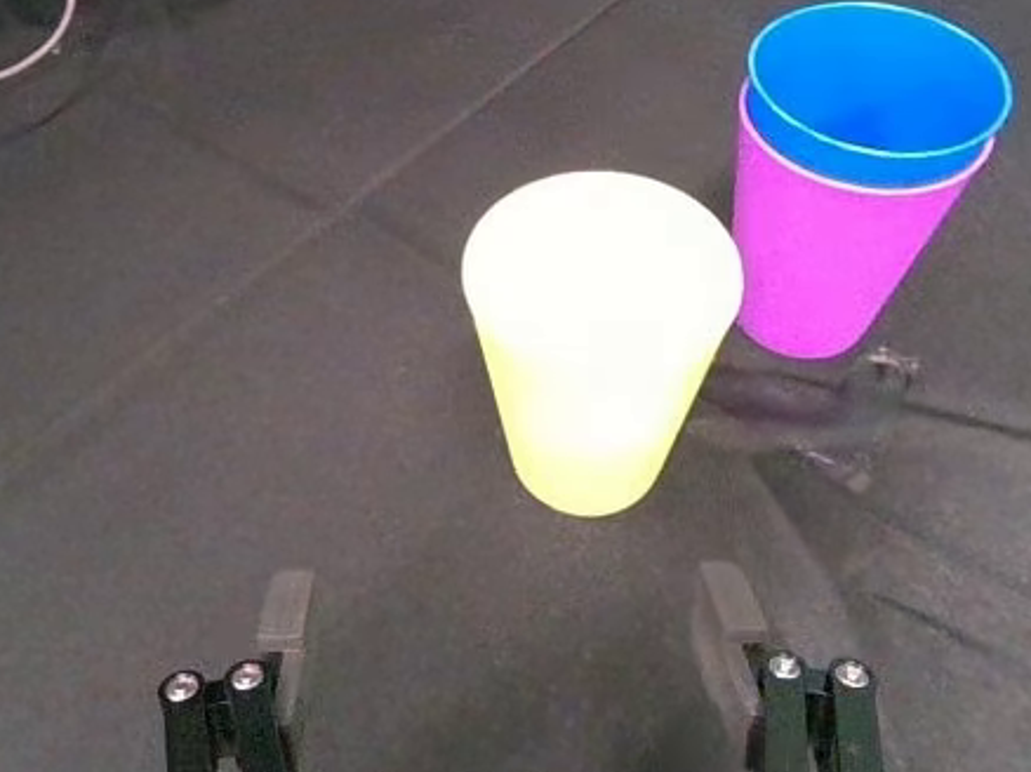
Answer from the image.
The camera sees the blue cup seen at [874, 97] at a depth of 11 inches.
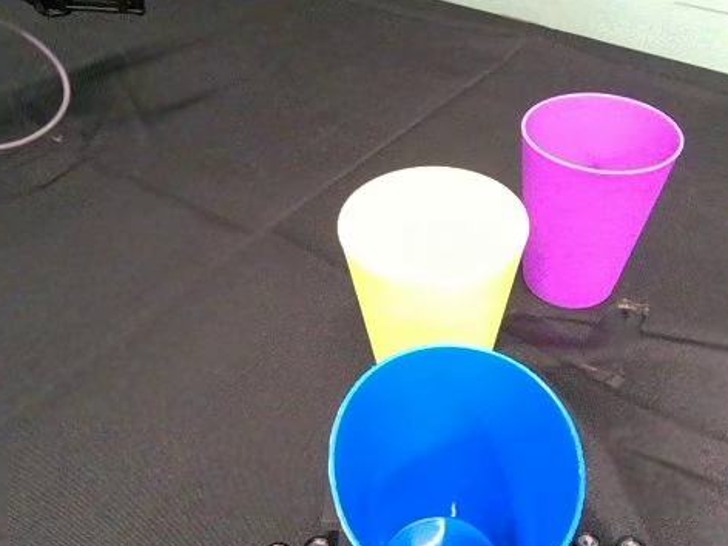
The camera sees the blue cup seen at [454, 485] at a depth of 7 inches.
